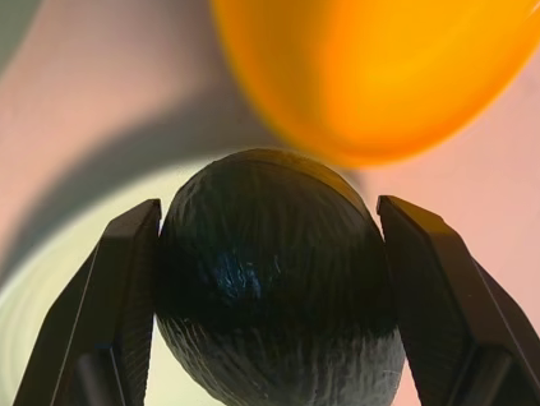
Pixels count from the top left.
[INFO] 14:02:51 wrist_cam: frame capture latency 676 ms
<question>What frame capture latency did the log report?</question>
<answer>676 ms</answer>
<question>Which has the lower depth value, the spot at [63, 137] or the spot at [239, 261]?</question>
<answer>The spot at [239, 261].</answer>
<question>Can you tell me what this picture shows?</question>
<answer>A dark, wrinkly-skinned rounded object sits between two black gripper jaws over a pale round surface, with a smooth bright orange object nearby on a pinkish background.</answer>
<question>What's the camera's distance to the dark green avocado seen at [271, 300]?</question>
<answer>Approximately 102 millimeters.</answer>
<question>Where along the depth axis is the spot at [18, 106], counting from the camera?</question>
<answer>Approximately 161 millimeters.</answer>
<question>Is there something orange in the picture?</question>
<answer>Yes, there is.</answer>
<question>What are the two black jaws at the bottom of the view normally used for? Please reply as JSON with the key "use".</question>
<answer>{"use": "gripping and holding objects"}</answer>
